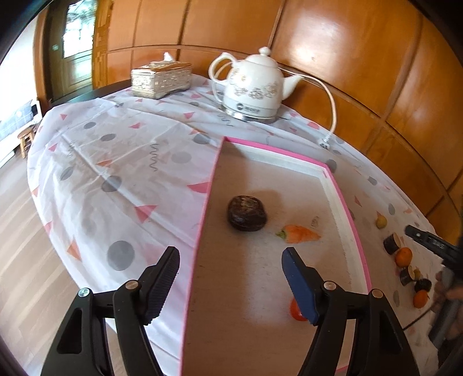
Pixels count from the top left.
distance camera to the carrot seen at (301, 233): 177 millimetres
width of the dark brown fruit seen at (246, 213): 41 millimetres
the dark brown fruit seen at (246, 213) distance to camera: 174 millimetres
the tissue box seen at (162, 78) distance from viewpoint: 379 millimetres
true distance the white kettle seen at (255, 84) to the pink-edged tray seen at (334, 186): 273 millimetres
